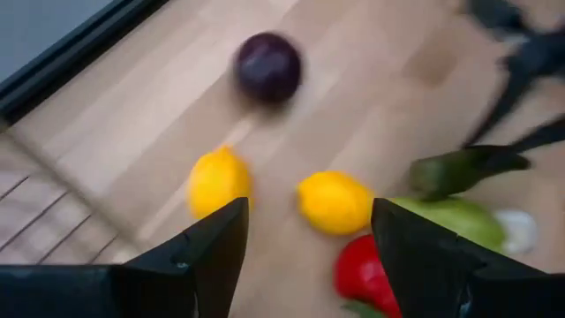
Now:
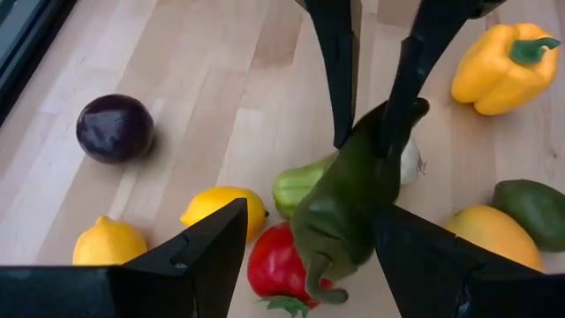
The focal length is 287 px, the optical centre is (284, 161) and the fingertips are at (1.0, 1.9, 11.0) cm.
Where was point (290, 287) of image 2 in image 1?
[380, 303]
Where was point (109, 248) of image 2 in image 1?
[229, 182]
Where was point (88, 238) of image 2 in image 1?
[208, 164]
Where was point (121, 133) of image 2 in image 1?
[273, 76]
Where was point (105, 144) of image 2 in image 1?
[260, 79]
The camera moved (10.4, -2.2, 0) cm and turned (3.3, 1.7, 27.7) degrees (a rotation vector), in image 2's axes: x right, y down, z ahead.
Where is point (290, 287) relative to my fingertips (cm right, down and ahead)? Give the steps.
In image 1: (380, 303)
Lens distortion: small
Corrected for the turn = (380, 303) rotated by (-3.3, -1.7, -27.7) degrees = (433, 261)
Disparity in x = 433 - 290 = 143 px
Pixels from centre = 433 - 284 = 149 px
Depth = (focal length × move right - pixels from centre × move ahead) / disparity = (287 × 10.4 - 149 × 0) / 143 = (2984.8 - 0) / 143 = 2984.8 / 143 = 20.9 cm
Right of the camera = (x - centre x) × depth / focal length = (290 - 284) × 20.9 / 287 = 0.4 cm
Down from the camera = (y - centre y) × depth / focal length = (287 - 161) × 20.9 / 287 = 9.2 cm
From the fingertips = (right, down, depth) - fingertips = (0.4, 9.2, 20.9) - (1.0, 1.9, 11.0) = (-0.6, 7.3, 9.9) cm
If I closed now, would that point be between the fingertips? no
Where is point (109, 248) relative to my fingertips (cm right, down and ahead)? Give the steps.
In image 1: (229, 182)
Lens distortion: small
Corrected for the turn = (229, 182) rotated by (-3.3, -1.7, -27.7) degrees = (240, 224)
Disparity in x = 240 - 109 = 131 px
Pixels from centre = 240 - 284 = -44 px
Depth = (focal length × move right - pixels from centre × move ahead) / disparity = (287 × 10.4 - (-44) × 0) / 131 = (2984.8 - 0) / 131 = 2984.8 / 131 = 22.8 cm
Right of the camera ≈ -14.1 cm
Down from the camera ≈ 7.0 cm
From the fingertips = (right, down, depth) - fingertips = (-14.1, 7.0, 22.8) - (1.0, 1.9, 11.0) = (-15.1, 5.1, 11.8) cm
If I closed now, would that point be between the fingertips? no
